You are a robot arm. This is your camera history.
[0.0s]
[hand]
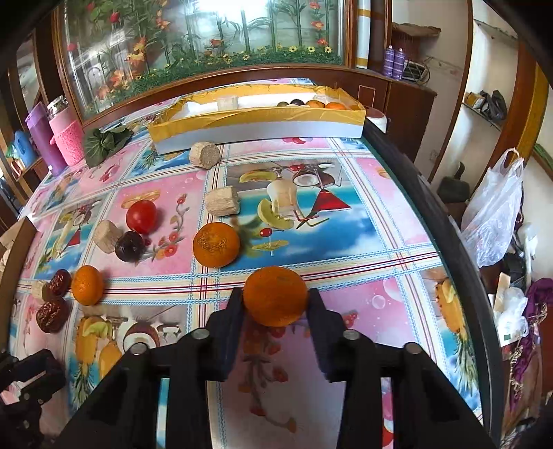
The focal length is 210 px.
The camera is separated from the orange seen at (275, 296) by 105 mm.
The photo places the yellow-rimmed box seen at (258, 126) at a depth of 234 mm.
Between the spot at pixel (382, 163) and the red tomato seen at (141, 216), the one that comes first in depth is the red tomato seen at (141, 216).
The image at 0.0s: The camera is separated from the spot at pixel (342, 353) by 71 mm.
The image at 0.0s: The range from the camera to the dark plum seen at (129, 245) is 142 mm.
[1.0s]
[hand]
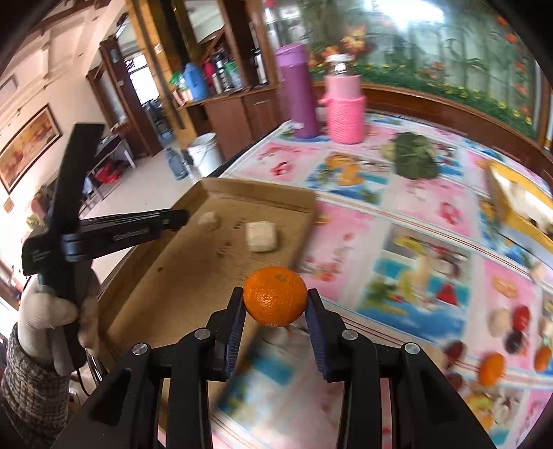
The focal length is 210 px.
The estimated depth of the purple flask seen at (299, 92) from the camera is 356 mm.
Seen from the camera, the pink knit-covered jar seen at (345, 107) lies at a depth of 322 mm.
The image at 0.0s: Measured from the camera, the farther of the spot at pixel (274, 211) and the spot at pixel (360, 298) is the spot at pixel (274, 211).
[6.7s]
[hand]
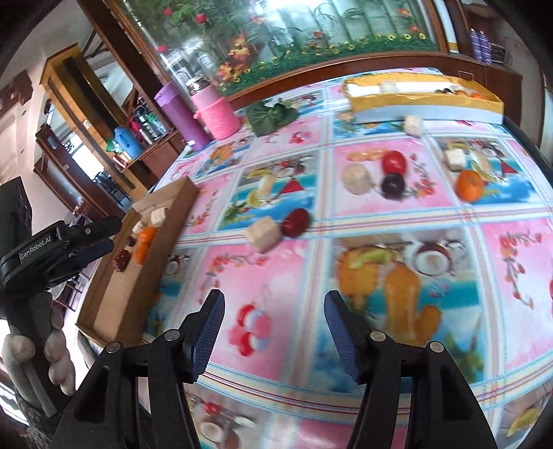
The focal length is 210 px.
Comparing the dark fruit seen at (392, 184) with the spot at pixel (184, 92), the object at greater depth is the spot at pixel (184, 92).
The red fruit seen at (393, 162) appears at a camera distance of 176 mm.
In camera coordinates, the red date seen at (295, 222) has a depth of 192 mm.
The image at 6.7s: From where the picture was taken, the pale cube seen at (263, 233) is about 190 mm away.
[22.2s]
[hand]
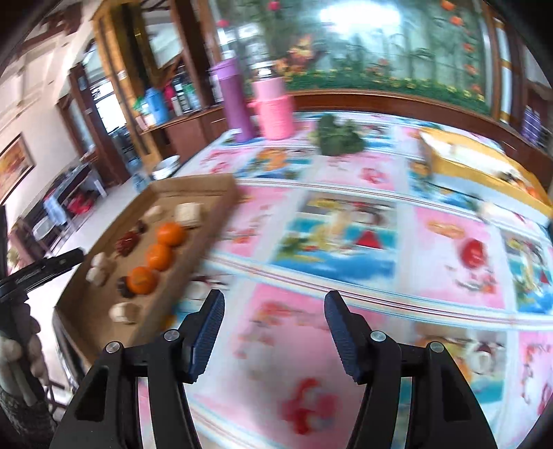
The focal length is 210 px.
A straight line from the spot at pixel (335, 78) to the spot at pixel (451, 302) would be 1323 mm long.
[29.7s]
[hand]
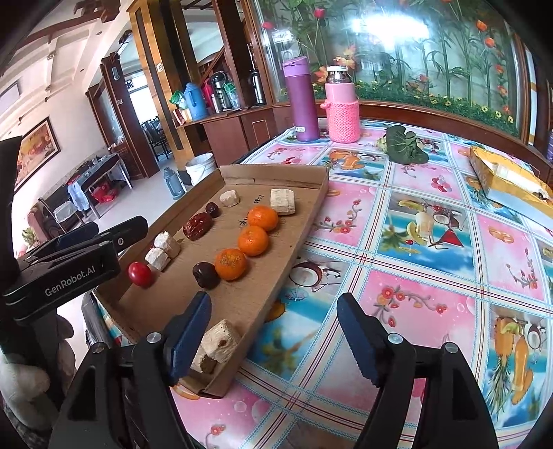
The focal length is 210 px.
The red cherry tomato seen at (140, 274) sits 214 mm from the camera.
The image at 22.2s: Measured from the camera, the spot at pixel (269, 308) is 179 mm away.
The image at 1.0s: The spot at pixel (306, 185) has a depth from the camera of 319 mm.
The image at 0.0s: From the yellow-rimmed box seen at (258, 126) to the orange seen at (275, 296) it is 211 mm.
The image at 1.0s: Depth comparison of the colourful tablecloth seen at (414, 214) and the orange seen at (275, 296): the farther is the colourful tablecloth.
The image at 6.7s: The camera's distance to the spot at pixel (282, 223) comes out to 196 mm.
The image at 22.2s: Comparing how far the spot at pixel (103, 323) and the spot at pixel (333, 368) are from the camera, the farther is the spot at pixel (103, 323).
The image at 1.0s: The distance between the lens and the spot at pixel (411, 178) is 283 mm.
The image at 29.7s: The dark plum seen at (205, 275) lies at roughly 200 mm from the camera.
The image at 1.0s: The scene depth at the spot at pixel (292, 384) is 152 mm.
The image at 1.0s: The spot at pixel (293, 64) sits 308 mm from the camera.
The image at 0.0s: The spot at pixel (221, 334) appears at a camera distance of 80 mm.
